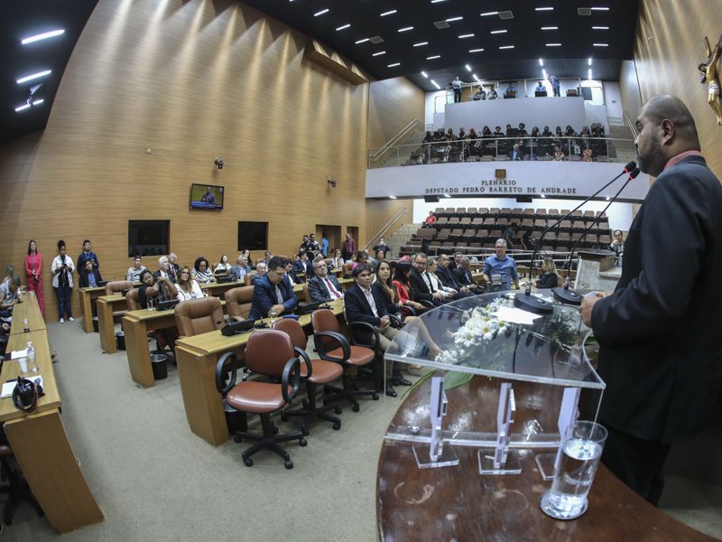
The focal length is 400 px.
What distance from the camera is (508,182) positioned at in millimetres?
14156

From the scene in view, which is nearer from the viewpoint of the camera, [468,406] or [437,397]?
[437,397]

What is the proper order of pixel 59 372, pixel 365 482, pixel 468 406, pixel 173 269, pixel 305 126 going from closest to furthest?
pixel 468 406 < pixel 365 482 < pixel 59 372 < pixel 173 269 < pixel 305 126

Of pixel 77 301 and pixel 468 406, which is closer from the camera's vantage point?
pixel 468 406

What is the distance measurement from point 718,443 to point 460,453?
2.45 m

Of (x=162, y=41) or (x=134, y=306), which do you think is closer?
(x=134, y=306)

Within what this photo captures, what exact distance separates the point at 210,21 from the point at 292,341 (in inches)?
416

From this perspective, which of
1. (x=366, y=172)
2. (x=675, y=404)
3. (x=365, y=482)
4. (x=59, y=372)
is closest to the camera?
(x=675, y=404)

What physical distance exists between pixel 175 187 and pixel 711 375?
10.8 metres

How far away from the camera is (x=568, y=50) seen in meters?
15.4

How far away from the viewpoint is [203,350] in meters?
3.31

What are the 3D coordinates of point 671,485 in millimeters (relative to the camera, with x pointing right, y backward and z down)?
(2006, -2578, 1387)

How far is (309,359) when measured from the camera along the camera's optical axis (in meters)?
3.43

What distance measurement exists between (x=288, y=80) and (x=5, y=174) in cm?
818

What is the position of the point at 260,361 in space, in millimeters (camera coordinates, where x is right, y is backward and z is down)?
(-869, -3441, 783)

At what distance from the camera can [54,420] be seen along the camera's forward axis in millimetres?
2303

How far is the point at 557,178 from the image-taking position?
13.7 m

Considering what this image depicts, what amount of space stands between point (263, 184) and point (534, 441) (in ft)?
39.6

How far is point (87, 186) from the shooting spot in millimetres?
8578

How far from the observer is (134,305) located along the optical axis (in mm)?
5633

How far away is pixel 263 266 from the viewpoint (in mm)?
7367

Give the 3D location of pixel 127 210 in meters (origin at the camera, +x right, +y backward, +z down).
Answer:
(-5.38, -9.20, -1.39)

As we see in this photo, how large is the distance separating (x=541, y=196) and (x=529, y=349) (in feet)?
47.4
